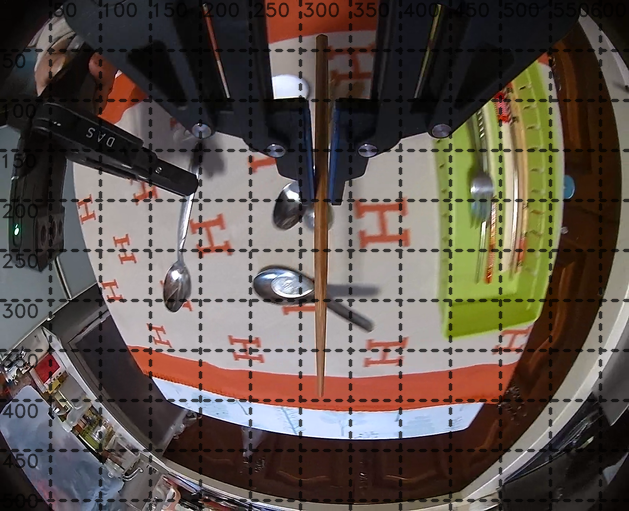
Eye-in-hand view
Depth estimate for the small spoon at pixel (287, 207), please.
Roughly 8.1 inches
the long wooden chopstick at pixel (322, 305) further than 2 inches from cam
Yes
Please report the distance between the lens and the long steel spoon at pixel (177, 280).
Roughly 9.9 inches
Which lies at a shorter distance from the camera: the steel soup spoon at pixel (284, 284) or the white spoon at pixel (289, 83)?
The white spoon
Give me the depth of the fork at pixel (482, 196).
Roughly 6.5 inches
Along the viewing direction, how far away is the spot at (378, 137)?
Roughly 2.8 inches
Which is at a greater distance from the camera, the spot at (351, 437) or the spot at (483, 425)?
The spot at (483, 425)
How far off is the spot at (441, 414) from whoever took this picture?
Roughly 12.1 inches
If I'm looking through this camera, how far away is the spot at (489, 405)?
Roughly 16.5 inches
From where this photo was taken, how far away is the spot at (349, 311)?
Roughly 8.4 inches
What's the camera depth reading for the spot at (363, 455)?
Roughly 24.3 inches
